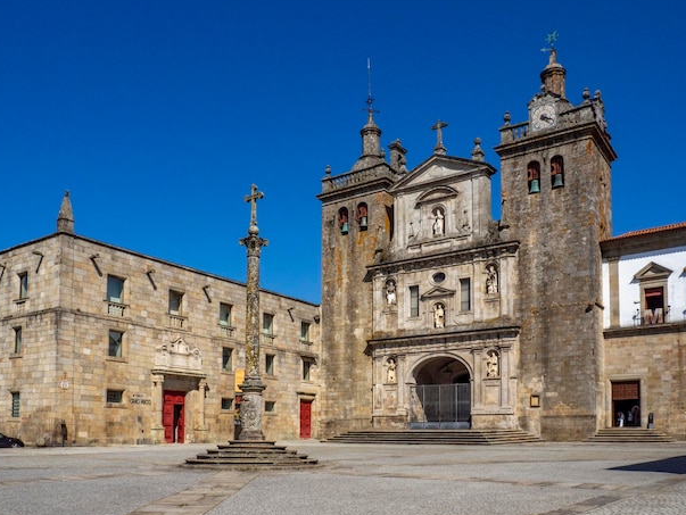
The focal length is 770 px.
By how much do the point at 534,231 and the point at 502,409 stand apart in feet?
27.2

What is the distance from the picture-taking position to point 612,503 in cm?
1084

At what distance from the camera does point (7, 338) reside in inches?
1244

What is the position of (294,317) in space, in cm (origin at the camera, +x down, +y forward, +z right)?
(325, 4164, -263)

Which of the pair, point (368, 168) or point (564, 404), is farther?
point (368, 168)

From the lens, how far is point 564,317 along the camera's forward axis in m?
34.2

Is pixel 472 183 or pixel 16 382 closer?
pixel 16 382

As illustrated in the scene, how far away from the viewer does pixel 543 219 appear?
35587 mm

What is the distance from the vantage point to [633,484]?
13.2 meters

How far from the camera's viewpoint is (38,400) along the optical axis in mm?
29556

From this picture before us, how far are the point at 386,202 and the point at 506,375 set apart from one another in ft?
39.1

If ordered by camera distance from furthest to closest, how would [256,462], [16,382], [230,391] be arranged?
1. [230,391]
2. [16,382]
3. [256,462]

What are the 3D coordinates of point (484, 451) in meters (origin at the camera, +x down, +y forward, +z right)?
(6.52, 25.93, 4.73)

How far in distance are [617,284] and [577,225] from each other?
125 inches

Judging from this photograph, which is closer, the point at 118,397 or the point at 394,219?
the point at 118,397

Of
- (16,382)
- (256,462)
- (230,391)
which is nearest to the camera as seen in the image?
(256,462)

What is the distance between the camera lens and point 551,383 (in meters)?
34.1

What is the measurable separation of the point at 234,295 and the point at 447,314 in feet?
34.5

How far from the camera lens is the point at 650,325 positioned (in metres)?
33.0

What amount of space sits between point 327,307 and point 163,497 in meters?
30.8

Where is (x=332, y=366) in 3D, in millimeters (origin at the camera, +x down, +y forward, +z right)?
(5893, 41736, -552)

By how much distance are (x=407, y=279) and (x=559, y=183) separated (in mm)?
8900

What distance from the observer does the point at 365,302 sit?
41154 millimetres
